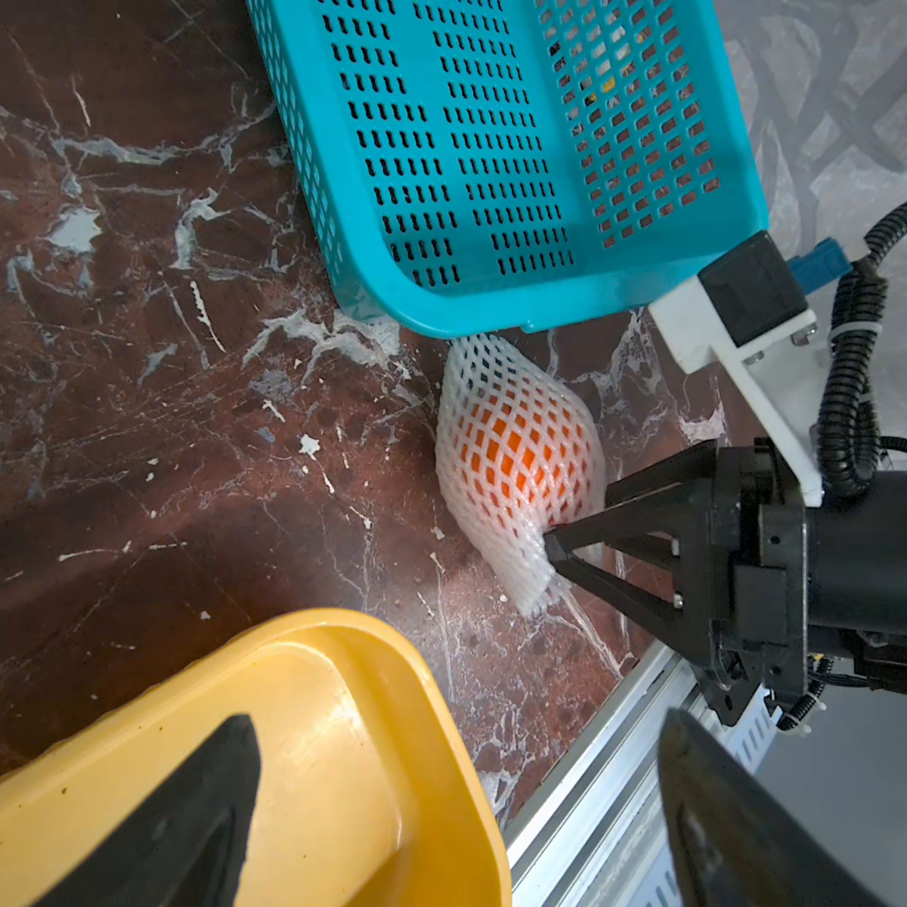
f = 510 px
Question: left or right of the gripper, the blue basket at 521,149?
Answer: right

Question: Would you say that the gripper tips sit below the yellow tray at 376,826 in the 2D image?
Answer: No.

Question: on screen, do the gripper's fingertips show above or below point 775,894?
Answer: Above.

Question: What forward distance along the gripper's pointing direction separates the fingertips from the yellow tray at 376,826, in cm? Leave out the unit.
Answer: 7

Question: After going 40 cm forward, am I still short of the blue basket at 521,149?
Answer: No.

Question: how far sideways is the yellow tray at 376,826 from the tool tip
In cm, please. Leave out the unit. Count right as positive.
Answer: -4

